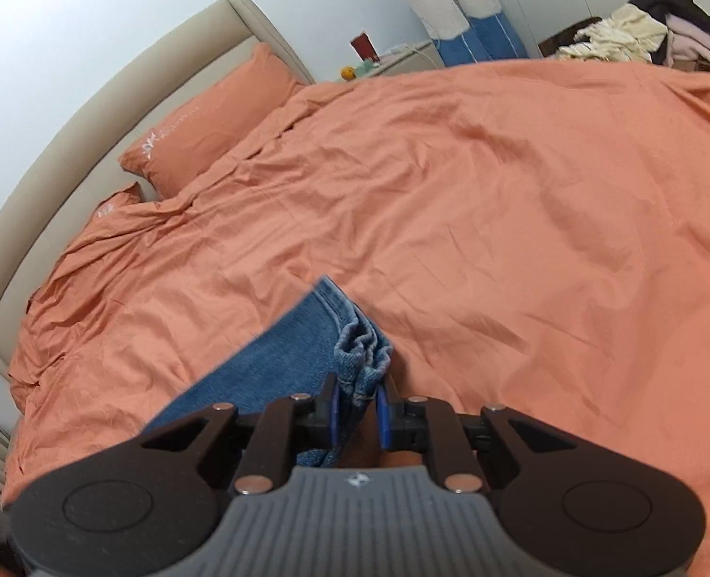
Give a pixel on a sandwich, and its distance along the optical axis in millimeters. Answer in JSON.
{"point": null, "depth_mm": null}
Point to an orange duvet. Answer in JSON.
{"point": [531, 223]}
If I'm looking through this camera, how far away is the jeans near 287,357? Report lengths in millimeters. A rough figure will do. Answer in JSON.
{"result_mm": 266}
